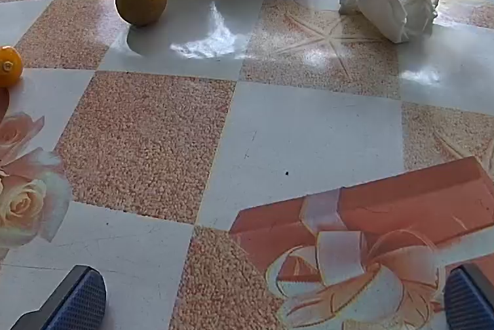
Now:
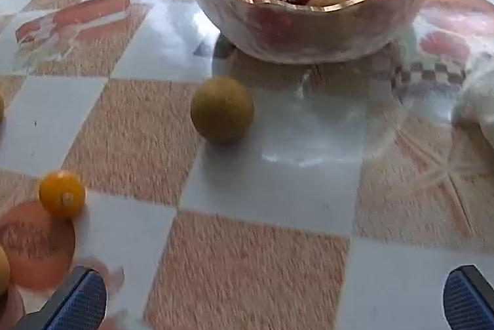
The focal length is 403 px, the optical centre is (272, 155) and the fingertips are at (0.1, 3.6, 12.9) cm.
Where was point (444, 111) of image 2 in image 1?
[331, 5]
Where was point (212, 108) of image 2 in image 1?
out of view
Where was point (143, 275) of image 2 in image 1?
[60, 120]
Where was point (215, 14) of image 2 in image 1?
out of view
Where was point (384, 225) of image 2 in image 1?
[268, 72]
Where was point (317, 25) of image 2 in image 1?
out of view
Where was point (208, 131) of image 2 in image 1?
[128, 12]
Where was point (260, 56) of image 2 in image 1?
out of view
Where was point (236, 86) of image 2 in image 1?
out of view
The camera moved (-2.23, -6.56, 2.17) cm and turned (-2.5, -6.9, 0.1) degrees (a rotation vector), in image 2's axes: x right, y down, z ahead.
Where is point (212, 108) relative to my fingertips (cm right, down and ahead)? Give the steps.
In image 1: out of view, so can't triangulate
Depth by eye: about 15.0 cm
Right of the camera = (x - centre x) * depth / focal length = (212 - 272) * 15.0 / 403 = -2.2 cm
Down from the camera = (y - centre y) * depth / focal length = (108 - 155) * 15.0 / 403 = -1.7 cm
Offset = (right, down, depth) - fingertips = (-2.2, -1.7, 15.0) - (0.1, 3.6, 12.9) = (-2.3, -5.3, 2.1) cm
Between the fingers? no
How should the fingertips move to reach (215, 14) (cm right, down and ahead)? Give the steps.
In image 1: out of view, so can't triangulate
Depth by eye: about 16.0 cm
Right of the camera: about -2.4 cm
Down from the camera: about -5.9 cm
Offset = (right, down, depth) - fingertips = (-2.4, -5.9, 16.0) - (0.1, 3.6, 12.9) = (-2.5, -9.5, 3.1) cm
Between the fingers? no
